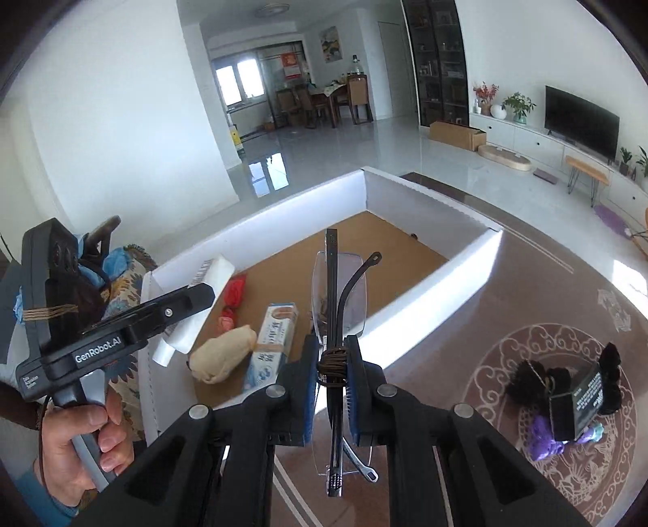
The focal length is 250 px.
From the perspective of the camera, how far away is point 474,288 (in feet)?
1.011

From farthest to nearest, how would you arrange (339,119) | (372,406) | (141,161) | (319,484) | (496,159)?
(339,119) → (496,159) → (141,161) → (319,484) → (372,406)

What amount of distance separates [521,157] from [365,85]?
2.686 meters

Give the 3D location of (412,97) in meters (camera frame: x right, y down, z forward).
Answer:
(1.485, -3.207, 3.399)

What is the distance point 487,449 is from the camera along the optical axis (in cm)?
4.9

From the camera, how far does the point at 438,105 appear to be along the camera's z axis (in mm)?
2427

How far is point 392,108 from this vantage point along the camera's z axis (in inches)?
137.39

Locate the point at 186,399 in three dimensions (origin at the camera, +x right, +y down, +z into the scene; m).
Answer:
(-0.184, 0.157, 0.259)

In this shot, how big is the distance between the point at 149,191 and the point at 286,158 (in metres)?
1.733

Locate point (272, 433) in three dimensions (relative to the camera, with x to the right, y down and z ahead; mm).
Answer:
(-17, 47, 64)

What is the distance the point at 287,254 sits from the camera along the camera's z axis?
0.461 metres

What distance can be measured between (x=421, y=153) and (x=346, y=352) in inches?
105.89

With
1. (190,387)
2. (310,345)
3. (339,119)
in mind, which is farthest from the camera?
(339,119)

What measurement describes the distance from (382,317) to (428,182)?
1.796 feet

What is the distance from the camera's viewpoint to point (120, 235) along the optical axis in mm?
1461

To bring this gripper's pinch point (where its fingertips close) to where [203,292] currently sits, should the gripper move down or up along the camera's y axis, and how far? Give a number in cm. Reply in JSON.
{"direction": "up", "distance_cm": 2.6}

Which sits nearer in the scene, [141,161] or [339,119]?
[141,161]

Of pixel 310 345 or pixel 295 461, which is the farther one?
pixel 295 461

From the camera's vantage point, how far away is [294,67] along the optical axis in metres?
3.808

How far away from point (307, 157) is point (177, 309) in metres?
2.817

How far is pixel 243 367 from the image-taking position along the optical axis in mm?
309

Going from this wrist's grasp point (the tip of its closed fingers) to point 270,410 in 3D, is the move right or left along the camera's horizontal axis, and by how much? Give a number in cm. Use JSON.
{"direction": "left", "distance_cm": 1.9}

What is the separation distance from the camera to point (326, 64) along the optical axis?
349.9 cm

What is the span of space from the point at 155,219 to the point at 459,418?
2161mm

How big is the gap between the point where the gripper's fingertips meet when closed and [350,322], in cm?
3.4

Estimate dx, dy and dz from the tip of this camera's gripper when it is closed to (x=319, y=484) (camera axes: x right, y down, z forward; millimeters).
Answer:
(-10, 176, 64)
